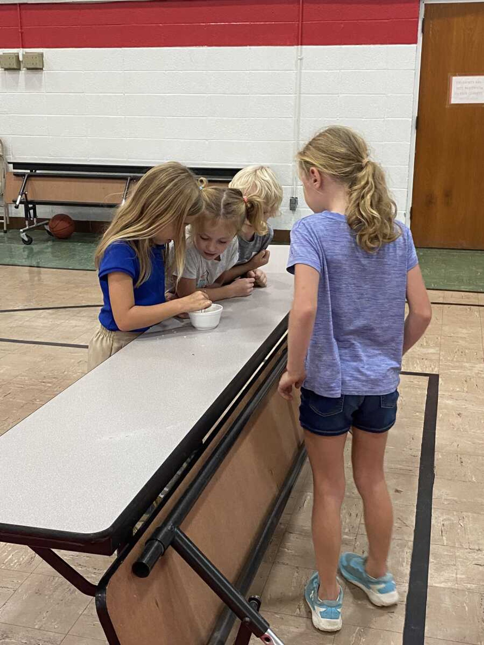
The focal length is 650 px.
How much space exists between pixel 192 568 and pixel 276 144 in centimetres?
545

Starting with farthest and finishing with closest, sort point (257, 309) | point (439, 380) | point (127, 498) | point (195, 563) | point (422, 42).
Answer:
point (422, 42)
point (439, 380)
point (257, 309)
point (195, 563)
point (127, 498)

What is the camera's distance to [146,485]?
1146 mm

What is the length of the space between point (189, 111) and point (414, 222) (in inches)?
97.4

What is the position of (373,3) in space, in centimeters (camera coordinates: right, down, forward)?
(115, -280, 568)

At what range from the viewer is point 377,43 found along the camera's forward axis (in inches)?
227

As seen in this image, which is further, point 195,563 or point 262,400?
point 262,400

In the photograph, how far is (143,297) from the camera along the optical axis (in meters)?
1.95

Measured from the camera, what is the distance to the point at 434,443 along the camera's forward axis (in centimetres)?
269

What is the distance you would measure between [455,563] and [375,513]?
0.43 meters

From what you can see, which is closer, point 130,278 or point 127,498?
point 127,498

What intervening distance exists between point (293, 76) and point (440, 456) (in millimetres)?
4499

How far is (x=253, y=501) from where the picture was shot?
1911 millimetres

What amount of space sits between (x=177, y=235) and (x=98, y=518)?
1024 millimetres

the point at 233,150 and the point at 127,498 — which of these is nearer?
the point at 127,498

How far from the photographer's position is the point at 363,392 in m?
1.56

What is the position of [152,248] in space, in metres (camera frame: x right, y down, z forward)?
(-0.26, -0.22, 1.92)

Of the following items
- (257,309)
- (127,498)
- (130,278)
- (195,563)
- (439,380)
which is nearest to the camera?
(127,498)

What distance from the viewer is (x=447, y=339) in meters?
3.93

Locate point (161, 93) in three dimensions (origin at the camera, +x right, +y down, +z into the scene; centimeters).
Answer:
(-79, -227, 640)

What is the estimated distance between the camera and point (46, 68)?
261 inches

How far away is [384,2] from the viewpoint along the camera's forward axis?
566 centimetres

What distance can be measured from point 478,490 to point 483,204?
4.47 m
